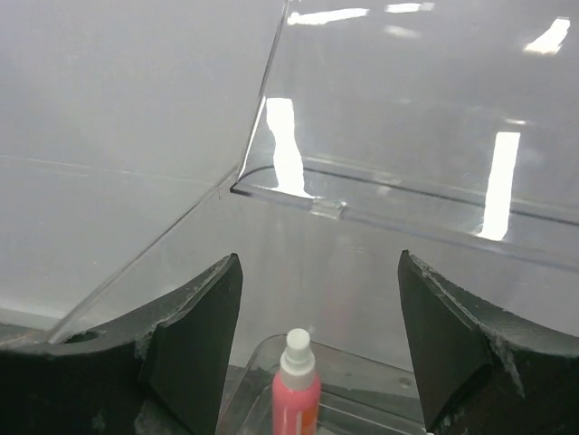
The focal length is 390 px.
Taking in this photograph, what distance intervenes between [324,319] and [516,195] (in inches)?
9.66

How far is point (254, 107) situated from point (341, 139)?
0.260 feet

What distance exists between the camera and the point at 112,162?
0.406 m

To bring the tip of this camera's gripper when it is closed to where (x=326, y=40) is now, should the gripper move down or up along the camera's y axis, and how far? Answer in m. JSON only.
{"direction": "up", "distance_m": 0.152}

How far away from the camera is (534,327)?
0.077 m

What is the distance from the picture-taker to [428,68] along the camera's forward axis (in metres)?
0.288

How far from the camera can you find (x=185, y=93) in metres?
0.348

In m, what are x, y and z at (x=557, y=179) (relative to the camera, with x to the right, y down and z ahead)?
(0.223, -0.031, 0.305)

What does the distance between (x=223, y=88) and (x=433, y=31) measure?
17.3 cm

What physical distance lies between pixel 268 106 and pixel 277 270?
0.180 meters

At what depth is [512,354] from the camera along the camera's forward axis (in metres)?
0.057

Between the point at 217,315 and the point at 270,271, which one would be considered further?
the point at 270,271

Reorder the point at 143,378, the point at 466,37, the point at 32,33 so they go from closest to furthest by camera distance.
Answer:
the point at 143,378 → the point at 466,37 → the point at 32,33

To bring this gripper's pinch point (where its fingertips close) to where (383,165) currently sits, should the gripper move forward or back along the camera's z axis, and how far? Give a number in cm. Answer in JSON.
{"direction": "forward", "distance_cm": 18.9}

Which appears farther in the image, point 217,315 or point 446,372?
point 217,315

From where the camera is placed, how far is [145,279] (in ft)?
1.594

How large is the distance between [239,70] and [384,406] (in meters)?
0.307

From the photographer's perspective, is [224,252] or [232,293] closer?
[232,293]

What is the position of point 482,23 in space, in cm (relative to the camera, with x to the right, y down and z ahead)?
(13.4, -13.5, 25.9)

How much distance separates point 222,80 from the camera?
333mm

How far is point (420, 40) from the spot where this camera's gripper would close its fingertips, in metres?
0.213

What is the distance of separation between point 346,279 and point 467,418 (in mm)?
341

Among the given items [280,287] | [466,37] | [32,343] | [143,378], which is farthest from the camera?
[32,343]

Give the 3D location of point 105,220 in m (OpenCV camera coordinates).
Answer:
(-0.202, 0.004, 0.450)

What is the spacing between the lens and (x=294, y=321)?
46.5 centimetres

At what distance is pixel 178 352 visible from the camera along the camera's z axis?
3.38 inches

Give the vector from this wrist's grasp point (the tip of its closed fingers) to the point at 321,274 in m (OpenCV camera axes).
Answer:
(0.024, 0.044, 0.270)
